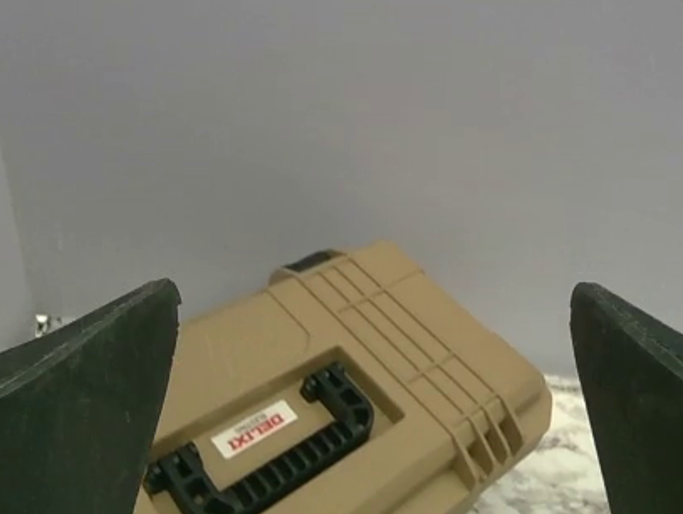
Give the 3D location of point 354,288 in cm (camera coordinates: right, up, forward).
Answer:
(1.2, -2.6, 56.7)

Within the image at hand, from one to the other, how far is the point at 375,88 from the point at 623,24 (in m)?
0.225

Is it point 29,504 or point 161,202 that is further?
point 161,202

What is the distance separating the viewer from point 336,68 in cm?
58.3

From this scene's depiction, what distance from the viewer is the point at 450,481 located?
0.472 m

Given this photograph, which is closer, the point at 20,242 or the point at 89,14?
the point at 89,14

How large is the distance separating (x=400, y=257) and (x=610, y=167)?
232 millimetres

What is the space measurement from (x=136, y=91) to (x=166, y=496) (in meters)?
0.359

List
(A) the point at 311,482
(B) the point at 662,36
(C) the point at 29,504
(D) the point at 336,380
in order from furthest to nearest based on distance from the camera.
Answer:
1. (B) the point at 662,36
2. (D) the point at 336,380
3. (A) the point at 311,482
4. (C) the point at 29,504

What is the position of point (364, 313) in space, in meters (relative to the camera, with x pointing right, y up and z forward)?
(0.020, -0.046, 0.546)

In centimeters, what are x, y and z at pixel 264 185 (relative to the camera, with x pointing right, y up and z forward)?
(-7.7, 7.2, 66.9)

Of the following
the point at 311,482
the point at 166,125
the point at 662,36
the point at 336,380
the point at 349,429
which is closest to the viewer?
the point at 311,482

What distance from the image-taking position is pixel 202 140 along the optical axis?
638 mm

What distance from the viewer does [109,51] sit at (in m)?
0.586

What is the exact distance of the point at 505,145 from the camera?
0.621 m

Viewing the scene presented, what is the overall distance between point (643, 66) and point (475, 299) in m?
0.316

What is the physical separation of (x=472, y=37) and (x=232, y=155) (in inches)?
10.04

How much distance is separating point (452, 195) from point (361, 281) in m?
0.154

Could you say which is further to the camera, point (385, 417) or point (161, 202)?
point (161, 202)

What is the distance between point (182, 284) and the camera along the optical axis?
0.760 meters

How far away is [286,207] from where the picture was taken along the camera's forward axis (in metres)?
0.685

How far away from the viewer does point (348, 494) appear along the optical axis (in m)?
0.424

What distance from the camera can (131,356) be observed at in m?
0.127
